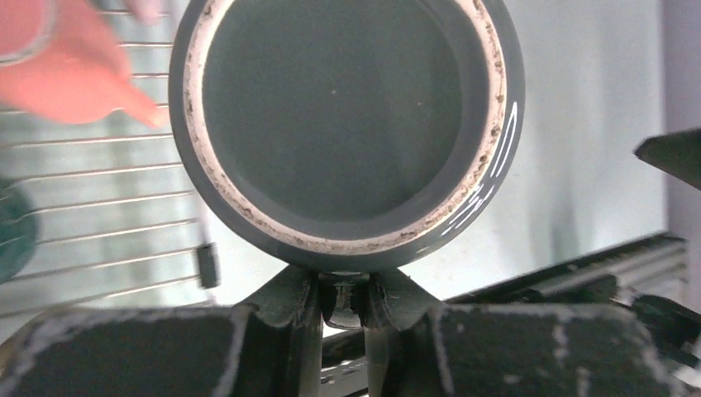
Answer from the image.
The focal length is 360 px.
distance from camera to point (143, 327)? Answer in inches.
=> 1.3
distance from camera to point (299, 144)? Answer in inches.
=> 3.4
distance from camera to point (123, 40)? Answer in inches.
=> 11.9
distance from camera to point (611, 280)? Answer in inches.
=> 22.3
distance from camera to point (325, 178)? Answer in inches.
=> 3.4
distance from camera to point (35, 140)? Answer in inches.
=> 11.1
